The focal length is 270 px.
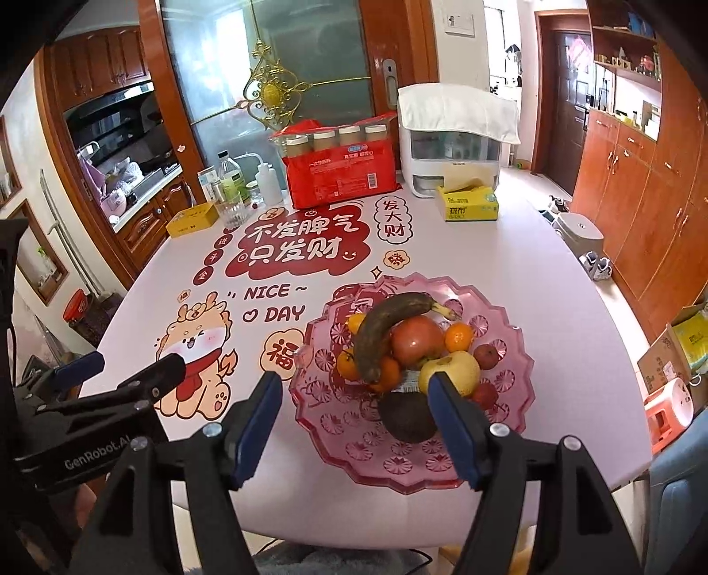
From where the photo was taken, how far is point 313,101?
0.625 meters

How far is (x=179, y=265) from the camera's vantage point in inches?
24.13

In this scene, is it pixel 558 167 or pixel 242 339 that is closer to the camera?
pixel 242 339

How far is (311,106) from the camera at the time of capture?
637mm

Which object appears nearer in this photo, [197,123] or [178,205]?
[197,123]

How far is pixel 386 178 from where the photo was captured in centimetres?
65.7

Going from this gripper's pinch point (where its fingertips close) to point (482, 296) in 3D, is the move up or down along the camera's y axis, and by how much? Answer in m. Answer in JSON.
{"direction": "up", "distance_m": 0.047}

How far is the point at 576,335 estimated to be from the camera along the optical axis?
1.083ft

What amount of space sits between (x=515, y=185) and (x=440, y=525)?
2887 millimetres

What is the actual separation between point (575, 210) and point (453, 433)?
8.014ft

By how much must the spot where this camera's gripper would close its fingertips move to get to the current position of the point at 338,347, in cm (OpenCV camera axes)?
(-2.2, 1.9, 21.6)

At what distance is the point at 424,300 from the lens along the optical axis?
319 mm

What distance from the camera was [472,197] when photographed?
20.90 inches

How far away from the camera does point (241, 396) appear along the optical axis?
0.350 m

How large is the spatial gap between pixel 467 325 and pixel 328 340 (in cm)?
17.6

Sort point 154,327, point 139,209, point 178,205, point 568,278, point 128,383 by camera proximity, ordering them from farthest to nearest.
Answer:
point 178,205
point 139,209
point 154,327
point 568,278
point 128,383

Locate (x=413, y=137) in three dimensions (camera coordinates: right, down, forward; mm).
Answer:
(133, -382, 522)

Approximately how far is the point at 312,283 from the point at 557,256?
51.4cm

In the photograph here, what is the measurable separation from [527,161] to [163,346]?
3681 millimetres

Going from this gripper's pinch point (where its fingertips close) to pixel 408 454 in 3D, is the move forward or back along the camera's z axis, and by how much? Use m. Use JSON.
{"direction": "forward", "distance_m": 0.119}

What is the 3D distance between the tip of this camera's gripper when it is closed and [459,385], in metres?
0.176

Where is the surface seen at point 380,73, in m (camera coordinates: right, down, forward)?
(0.071, -0.640, 0.544)

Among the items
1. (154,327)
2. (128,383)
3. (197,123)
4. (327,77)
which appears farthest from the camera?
(197,123)

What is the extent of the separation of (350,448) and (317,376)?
95 millimetres

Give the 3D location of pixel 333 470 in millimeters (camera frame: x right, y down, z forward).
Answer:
(-24, 195, 273)

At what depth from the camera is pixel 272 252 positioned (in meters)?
0.573
